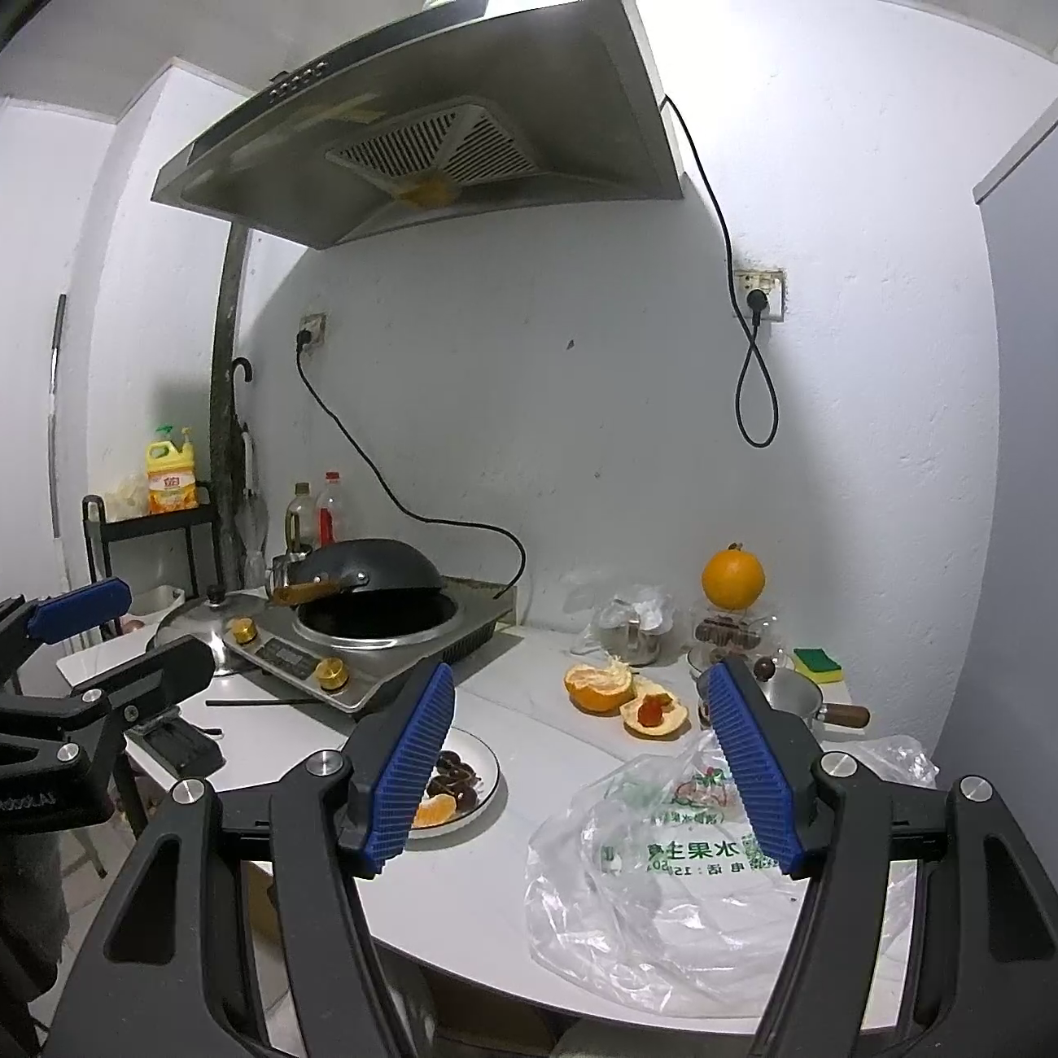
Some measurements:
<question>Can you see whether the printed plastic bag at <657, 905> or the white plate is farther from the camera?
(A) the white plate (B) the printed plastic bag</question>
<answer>A</answer>
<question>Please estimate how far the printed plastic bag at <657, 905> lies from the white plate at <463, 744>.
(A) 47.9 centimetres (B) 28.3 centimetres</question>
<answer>B</answer>
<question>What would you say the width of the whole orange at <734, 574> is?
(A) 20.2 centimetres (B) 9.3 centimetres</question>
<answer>B</answer>
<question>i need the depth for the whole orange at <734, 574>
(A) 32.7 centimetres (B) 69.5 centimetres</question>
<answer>B</answer>
